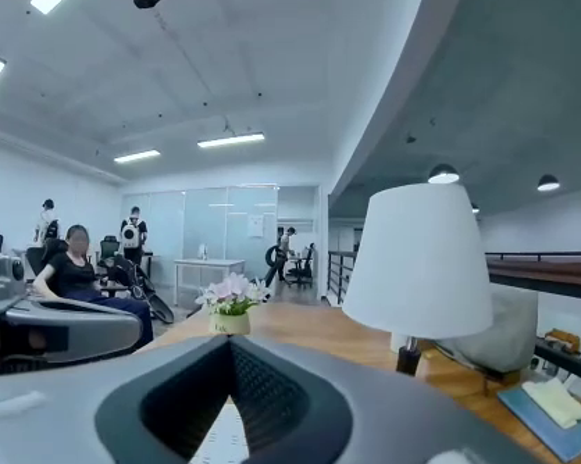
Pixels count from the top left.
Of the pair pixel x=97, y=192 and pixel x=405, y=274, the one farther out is pixel x=97, y=192.
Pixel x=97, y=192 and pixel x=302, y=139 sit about 505 cm from each other.
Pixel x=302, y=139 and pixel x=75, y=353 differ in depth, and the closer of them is pixel x=75, y=353.
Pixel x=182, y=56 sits 218 cm from the camera.
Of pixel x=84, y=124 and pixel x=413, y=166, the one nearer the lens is pixel x=84, y=124.
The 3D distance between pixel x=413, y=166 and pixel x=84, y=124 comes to 751 cm.
